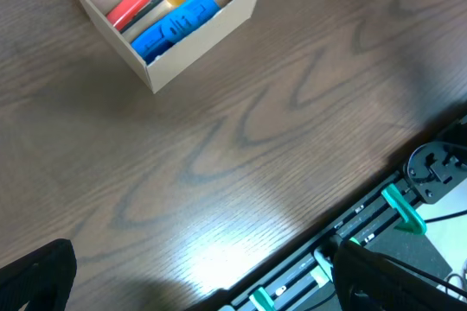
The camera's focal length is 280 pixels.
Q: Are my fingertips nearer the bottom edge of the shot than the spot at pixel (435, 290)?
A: no
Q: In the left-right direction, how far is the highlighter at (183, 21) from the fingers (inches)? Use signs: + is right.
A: -1.0
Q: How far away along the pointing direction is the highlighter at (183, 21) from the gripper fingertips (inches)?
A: 14.3
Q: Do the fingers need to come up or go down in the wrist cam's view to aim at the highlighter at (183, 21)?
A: up
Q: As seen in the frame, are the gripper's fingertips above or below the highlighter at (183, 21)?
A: below
